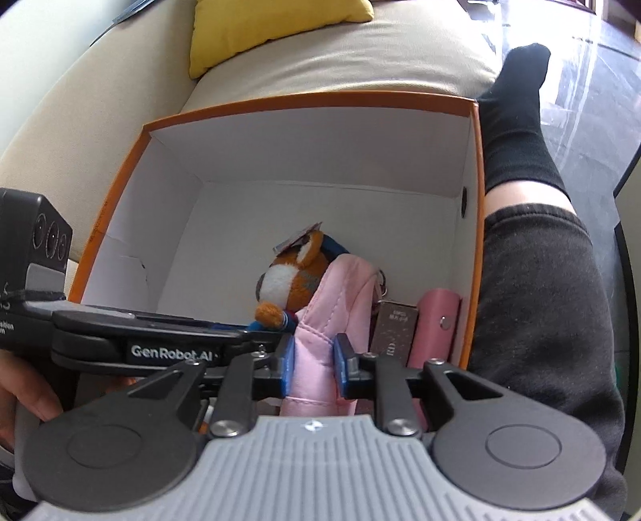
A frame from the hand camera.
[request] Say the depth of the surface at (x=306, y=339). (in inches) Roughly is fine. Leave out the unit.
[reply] 5
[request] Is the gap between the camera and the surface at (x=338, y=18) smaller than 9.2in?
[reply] no
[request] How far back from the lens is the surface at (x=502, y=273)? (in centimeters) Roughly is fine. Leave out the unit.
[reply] 16
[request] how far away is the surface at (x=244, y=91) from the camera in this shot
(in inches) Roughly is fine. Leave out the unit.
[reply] 16
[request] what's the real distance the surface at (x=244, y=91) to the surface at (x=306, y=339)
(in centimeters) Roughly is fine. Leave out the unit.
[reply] 43
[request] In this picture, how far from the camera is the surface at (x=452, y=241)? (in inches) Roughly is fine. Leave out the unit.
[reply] 9
